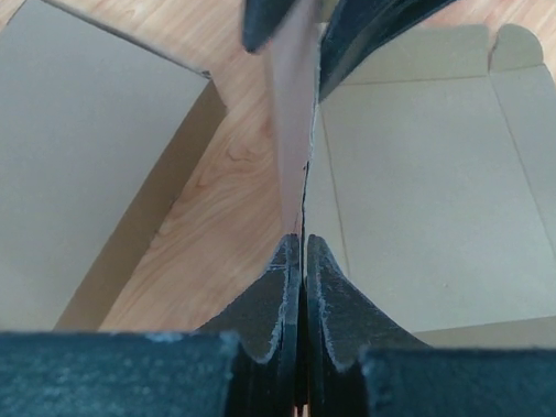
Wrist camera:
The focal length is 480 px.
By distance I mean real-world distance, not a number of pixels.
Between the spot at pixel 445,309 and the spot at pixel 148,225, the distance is 26 centimeters.
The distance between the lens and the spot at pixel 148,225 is 42 centimeters.
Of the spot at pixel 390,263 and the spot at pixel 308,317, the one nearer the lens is the spot at pixel 308,317.
